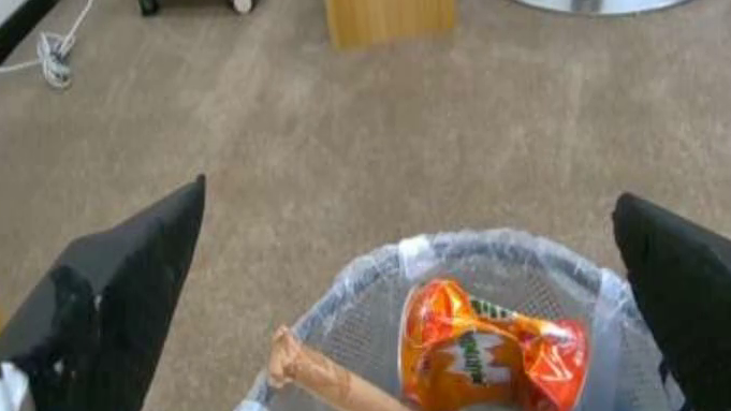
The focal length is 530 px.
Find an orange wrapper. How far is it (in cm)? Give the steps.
Location: (472, 351)
Opposite edges: (401, 337), (584, 383)
Span in pixels = √((584 − 401)² + (383 − 337)²) = 189 px
True span ≈ 9.2 cm
Distance = focal length × true span / span in pixels = 530 × 9.2 / 189 = 25.8 cm
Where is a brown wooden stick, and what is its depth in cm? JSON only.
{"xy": [301, 365], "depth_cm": 27.0}
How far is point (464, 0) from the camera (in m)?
1.04
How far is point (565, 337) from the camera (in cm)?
25.8
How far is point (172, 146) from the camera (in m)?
0.90
